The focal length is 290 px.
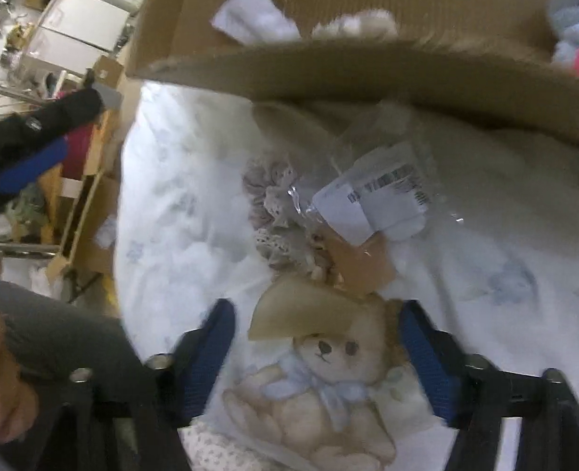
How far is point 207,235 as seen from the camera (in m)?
0.192

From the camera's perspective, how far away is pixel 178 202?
21.4cm

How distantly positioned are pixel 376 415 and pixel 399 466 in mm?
38

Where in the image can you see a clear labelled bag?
(368, 196)

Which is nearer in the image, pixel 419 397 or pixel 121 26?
pixel 419 397

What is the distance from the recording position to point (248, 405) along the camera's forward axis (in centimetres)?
16.1

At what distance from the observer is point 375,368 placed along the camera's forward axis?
0.126 meters

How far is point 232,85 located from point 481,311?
15.6 cm

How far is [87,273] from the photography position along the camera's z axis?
52.75 inches

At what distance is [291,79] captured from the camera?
0.100m

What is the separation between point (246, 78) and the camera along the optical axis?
10.6 cm

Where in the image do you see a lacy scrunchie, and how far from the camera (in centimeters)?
[273, 215], 13.9 centimeters

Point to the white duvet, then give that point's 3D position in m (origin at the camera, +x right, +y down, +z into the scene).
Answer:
[533,281], at (0.104, 0.021, 0.091)

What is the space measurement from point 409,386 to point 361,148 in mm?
113

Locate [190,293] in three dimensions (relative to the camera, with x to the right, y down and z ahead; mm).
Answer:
(-71, 41, 196)

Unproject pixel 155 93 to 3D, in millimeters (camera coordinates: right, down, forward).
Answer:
(-146, -149, 258)

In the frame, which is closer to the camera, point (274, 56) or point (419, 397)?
point (274, 56)

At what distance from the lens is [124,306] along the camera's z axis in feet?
0.814

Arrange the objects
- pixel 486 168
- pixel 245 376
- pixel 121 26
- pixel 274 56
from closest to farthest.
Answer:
pixel 274 56 → pixel 486 168 → pixel 245 376 → pixel 121 26

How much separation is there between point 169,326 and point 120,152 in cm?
149.4
